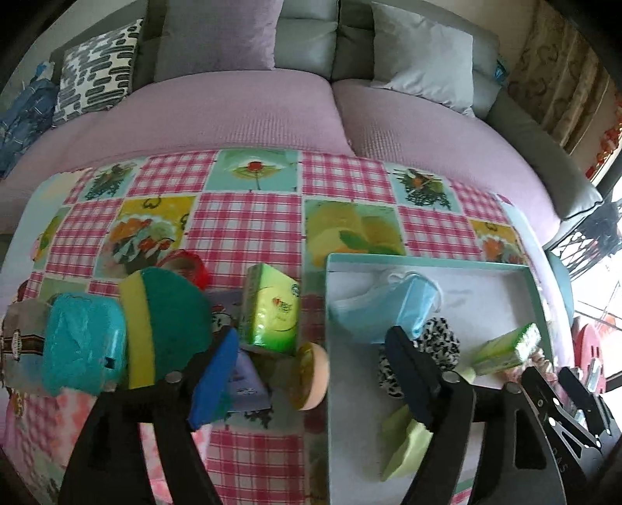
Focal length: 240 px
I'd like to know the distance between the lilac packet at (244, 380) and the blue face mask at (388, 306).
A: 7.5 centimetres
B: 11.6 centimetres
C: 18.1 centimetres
B

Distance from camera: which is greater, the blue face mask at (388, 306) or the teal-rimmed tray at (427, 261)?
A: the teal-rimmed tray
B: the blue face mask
A

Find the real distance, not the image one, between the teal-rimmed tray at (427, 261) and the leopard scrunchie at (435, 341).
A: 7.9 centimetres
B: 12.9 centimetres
A

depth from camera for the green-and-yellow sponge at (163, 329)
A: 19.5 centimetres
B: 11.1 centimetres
B

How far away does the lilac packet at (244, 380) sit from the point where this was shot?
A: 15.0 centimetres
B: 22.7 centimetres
A

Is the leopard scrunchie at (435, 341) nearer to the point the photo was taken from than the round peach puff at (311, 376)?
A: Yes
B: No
B

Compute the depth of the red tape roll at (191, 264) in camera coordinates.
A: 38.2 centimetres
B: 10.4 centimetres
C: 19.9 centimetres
C

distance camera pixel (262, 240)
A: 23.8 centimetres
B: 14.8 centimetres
A

